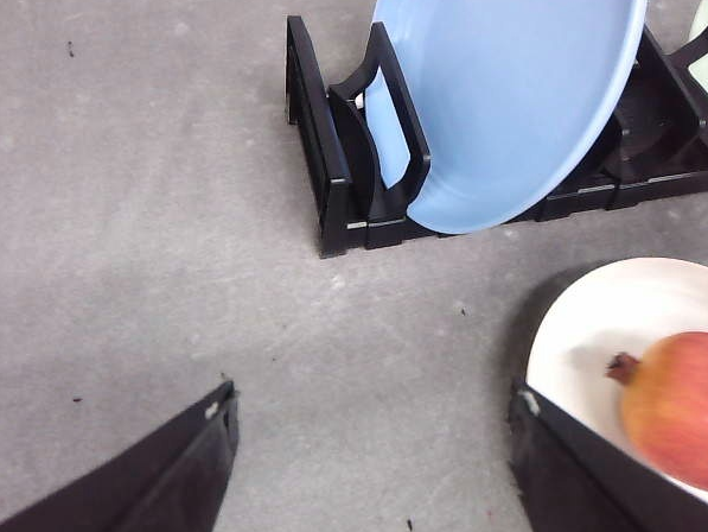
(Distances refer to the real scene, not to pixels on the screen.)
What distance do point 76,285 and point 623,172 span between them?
35.4 cm

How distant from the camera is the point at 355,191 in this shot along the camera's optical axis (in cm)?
34.3

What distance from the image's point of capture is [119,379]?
0.296 metres

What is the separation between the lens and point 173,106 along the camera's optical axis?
0.384 meters

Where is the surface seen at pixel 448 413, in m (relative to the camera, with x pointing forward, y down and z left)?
(0.307, 0.085, -0.054)

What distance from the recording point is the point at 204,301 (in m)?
0.322

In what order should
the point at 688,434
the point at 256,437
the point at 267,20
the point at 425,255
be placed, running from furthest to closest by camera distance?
the point at 267,20
the point at 425,255
the point at 256,437
the point at 688,434

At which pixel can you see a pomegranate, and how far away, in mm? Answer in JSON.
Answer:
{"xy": [688, 411], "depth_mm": 252}

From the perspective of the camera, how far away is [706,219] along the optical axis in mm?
390

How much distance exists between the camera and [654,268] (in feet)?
1.115

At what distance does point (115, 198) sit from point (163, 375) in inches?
4.76

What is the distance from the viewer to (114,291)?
0.318 metres

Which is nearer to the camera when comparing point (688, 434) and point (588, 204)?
point (688, 434)

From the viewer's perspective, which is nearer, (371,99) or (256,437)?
(256,437)

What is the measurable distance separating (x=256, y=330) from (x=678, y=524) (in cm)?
26.6

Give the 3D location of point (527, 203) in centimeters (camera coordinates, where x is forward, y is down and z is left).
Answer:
(26.2, -3.1, -8.5)

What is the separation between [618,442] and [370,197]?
204 millimetres

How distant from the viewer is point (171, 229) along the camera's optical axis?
1.116ft
